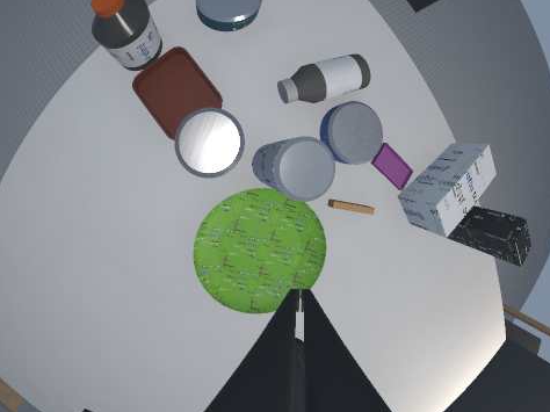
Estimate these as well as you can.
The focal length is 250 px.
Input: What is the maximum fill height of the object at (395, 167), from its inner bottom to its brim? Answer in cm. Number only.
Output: 0.8
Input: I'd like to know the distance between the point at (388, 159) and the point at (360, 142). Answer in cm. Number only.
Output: 8.3
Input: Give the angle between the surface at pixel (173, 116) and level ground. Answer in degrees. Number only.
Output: 0
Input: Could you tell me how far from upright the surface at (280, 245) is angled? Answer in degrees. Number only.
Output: 90
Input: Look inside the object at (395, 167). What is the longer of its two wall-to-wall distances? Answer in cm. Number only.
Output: 7.0
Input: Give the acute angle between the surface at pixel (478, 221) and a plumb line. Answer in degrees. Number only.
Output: 0
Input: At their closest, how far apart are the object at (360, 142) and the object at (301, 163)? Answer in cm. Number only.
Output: 4.6
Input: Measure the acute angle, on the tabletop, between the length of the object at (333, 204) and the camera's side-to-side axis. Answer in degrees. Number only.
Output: 11
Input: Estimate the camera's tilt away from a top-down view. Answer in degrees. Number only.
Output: 17
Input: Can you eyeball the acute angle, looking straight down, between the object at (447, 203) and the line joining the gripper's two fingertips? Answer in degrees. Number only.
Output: 35
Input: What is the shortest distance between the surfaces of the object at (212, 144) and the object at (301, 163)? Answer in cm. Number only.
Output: 2.5
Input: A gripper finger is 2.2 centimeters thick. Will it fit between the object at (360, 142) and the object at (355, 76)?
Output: No.
